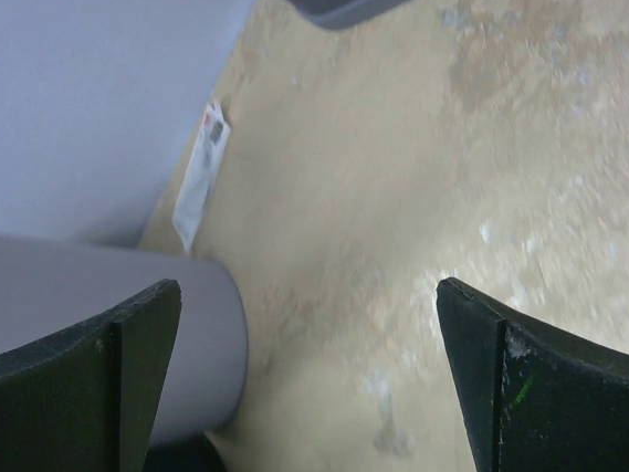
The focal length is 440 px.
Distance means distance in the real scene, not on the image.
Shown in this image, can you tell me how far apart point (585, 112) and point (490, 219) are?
7.0cm

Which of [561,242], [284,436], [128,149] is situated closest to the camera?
[561,242]

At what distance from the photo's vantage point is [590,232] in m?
0.207

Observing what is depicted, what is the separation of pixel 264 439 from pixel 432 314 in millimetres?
232

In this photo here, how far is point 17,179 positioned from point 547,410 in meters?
0.712

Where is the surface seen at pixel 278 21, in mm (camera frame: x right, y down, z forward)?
(-37, -217, 438)

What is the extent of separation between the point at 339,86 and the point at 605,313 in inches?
9.90

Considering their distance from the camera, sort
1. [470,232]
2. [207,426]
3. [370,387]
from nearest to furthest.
[470,232] < [370,387] < [207,426]

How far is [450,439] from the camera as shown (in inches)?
10.12

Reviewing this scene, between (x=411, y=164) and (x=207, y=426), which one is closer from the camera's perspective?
(x=411, y=164)

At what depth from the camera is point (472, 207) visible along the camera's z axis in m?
0.257

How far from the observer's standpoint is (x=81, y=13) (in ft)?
1.532

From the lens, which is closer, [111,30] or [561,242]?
[561,242]

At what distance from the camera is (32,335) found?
1.037ft

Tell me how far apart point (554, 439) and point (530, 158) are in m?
0.187

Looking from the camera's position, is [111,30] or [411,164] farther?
[111,30]

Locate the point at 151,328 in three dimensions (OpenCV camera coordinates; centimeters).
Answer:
(-4.6, 2.6, 12.2)

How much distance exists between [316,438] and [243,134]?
315 millimetres

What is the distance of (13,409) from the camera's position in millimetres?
66

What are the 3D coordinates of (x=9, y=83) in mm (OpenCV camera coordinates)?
(-357, -178, 500)

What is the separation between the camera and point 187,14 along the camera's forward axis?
504mm

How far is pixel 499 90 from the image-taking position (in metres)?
0.248

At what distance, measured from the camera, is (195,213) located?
0.558 m
